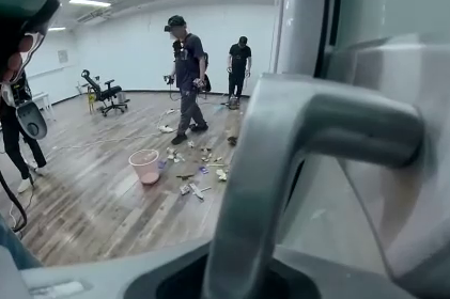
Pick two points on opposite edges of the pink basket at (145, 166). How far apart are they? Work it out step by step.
Actual size ≈ 33.6 cm
Edge pixels: (143, 149), (145, 185)
Apparent size = sqrt((145 - 143)^2 + (185 - 149)^2) = 36 px
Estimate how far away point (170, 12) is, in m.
3.239
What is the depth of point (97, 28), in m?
3.369
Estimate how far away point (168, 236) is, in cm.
97.8
